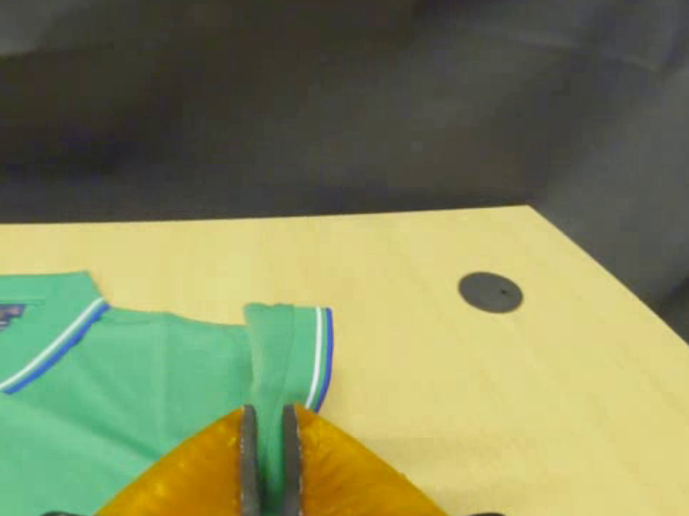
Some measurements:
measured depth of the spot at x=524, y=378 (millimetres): 276
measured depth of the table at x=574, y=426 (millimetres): 241
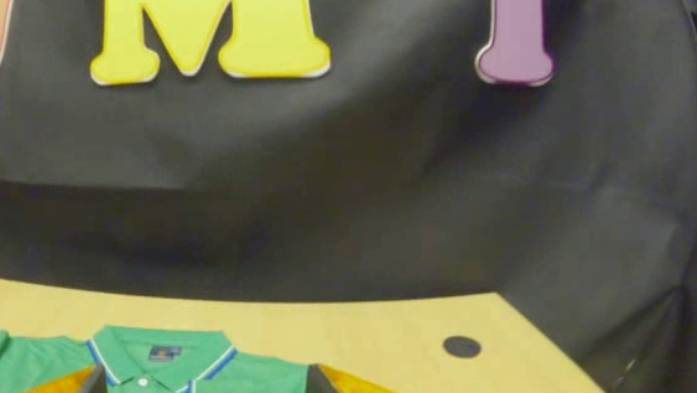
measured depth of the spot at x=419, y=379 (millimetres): 407
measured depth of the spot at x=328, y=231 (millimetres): 576
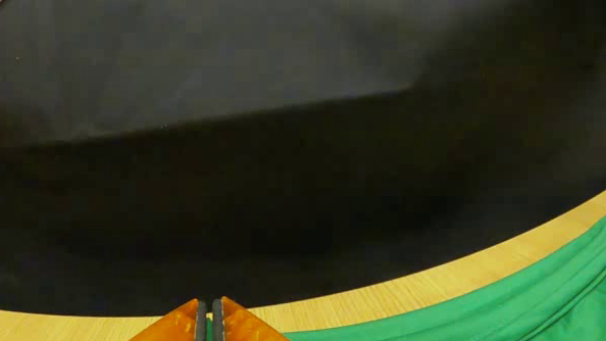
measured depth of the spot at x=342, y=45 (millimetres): 252
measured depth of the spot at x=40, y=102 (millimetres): 204
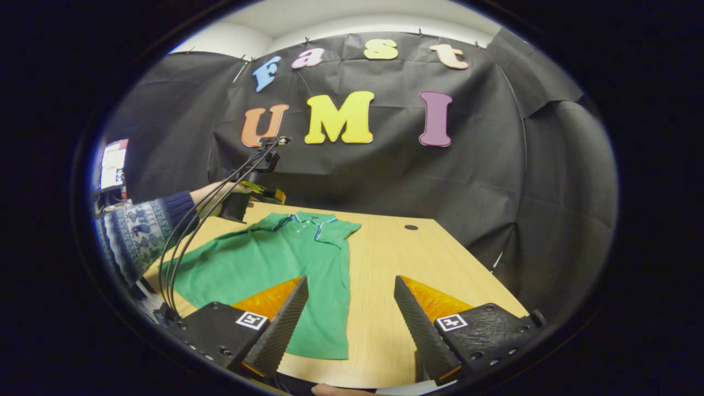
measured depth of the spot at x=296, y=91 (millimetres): 759
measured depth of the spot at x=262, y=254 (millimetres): 370
